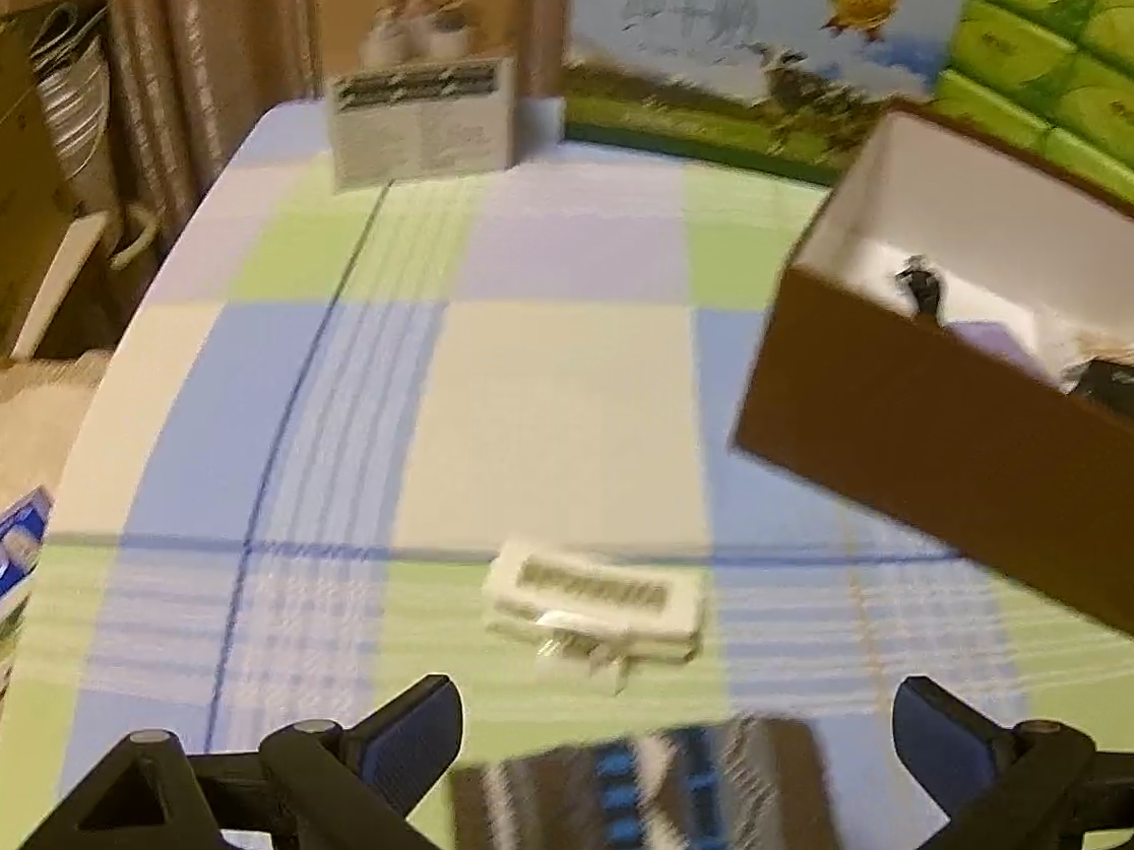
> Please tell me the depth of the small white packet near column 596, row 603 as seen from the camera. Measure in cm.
Approximately 29.9 centimetres.
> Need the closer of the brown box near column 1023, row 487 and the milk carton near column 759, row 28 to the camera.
Looks like the brown box.
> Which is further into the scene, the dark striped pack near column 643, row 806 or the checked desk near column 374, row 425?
the checked desk
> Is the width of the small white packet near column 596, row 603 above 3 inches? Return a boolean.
false
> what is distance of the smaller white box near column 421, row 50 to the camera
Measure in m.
0.407 metres from the camera.
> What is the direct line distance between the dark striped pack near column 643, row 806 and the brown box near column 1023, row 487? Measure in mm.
I'd say 213 millimetres.
